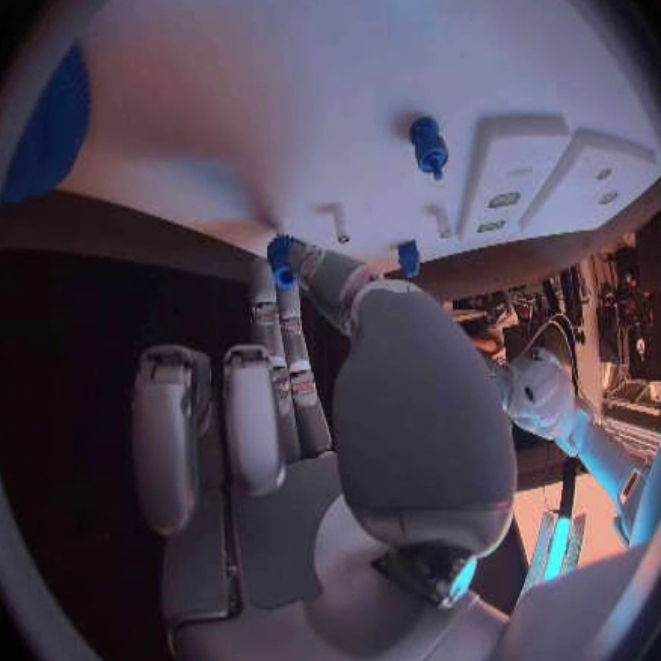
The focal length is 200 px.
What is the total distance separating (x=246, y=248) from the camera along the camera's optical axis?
0.469 feet

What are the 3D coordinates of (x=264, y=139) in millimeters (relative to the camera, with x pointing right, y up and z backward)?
(-27, 62, -67)

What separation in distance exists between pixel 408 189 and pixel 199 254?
151 mm

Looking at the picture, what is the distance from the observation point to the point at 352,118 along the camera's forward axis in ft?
0.21

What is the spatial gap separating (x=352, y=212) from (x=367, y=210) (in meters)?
0.01

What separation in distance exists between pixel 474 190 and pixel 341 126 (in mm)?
89

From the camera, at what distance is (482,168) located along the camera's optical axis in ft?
0.25

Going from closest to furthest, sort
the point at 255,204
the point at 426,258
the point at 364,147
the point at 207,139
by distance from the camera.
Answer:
1. the point at 207,139
2. the point at 364,147
3. the point at 255,204
4. the point at 426,258

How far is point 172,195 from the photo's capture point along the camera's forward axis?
2.97 inches

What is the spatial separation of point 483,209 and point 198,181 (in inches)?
6.96

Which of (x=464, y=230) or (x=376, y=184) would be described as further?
(x=464, y=230)

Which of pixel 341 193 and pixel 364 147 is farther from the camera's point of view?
pixel 341 193

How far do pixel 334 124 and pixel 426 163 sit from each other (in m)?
0.04

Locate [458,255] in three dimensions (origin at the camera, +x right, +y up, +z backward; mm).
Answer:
(159, 76, -218)

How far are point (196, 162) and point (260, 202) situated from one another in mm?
41

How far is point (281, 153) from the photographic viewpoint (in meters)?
0.07

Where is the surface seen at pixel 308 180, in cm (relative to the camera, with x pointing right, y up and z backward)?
(-1.1, 6.2, -9.4)

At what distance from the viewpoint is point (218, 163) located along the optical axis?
7.0 cm

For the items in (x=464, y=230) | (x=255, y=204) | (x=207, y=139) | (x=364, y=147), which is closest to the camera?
(x=207, y=139)

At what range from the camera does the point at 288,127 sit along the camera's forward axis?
0.210ft

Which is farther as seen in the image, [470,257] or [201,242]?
[470,257]

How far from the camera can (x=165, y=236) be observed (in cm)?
10.1

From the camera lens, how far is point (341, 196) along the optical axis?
0.364 ft
